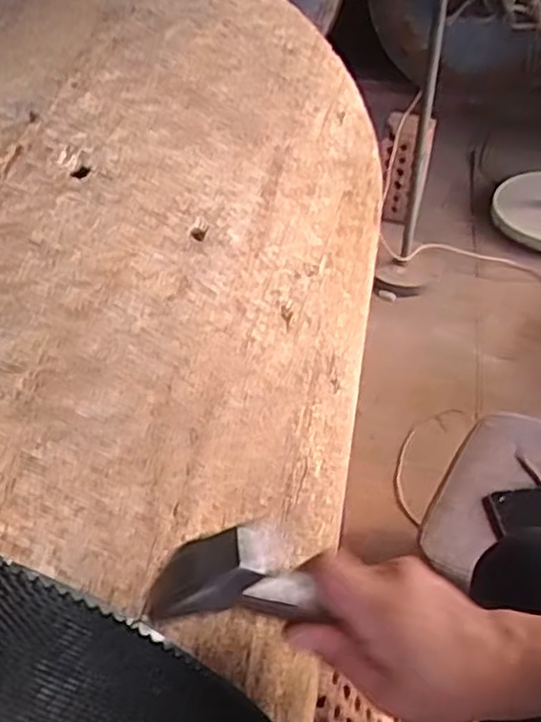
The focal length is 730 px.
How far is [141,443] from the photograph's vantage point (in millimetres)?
424

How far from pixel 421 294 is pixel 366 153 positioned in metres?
0.595

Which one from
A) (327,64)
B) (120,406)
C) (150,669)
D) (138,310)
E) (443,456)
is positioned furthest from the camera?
(443,456)

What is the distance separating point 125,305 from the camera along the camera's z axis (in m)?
0.477

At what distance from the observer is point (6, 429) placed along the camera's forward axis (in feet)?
1.256

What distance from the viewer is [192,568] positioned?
31.5 cm

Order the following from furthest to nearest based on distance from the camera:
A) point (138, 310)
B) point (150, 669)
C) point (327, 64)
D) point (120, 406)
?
point (327, 64) > point (138, 310) > point (120, 406) > point (150, 669)

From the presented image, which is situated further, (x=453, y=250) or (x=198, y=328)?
(x=453, y=250)

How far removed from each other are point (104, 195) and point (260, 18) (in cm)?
39.9

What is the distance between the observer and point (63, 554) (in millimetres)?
359

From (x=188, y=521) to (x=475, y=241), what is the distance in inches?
52.13

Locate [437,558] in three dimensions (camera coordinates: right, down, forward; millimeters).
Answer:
(191, 227, 807)

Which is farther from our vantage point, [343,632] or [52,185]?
[52,185]

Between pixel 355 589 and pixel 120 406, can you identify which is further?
pixel 120 406

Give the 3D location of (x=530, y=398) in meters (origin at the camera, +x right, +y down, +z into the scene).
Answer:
(0.455, 0.068, 1.258)

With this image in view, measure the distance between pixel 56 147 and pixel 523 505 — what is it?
0.633 metres

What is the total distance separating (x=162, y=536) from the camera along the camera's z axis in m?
0.401

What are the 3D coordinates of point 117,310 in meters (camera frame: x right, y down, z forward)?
(-0.094, -0.029, 0.472)

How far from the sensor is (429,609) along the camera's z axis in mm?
366

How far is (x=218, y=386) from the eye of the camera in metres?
0.491

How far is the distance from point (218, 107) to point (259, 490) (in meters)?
0.366

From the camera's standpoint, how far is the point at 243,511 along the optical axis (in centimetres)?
46.1

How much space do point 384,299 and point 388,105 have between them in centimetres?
75.0
